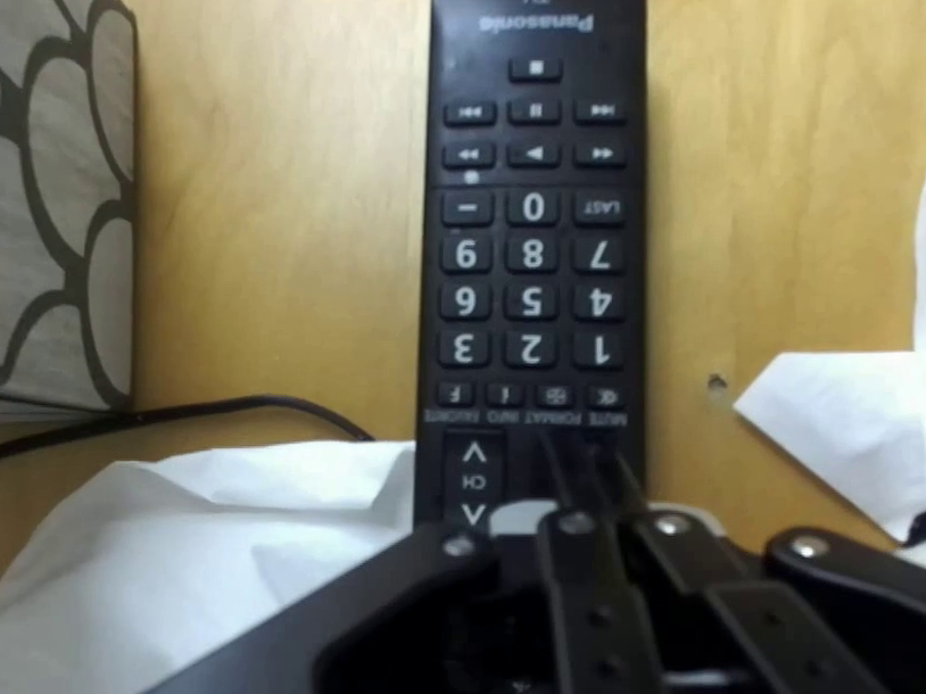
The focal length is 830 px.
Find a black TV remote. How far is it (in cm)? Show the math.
Position in the image: (530, 364)
Opposite edges: (425, 257), (644, 258)
Size in pixels = √((644 − 425)² + (258 − 257)²) = 219 px
Actual size ≈ 4.9 cm
Distance from the camera = focal length × actual size ÷ size in pixels = 830 × 4.9 ÷ 219 = 18.6 cm
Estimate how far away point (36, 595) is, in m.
0.20
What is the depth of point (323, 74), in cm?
22.3
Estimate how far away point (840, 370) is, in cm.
19.5
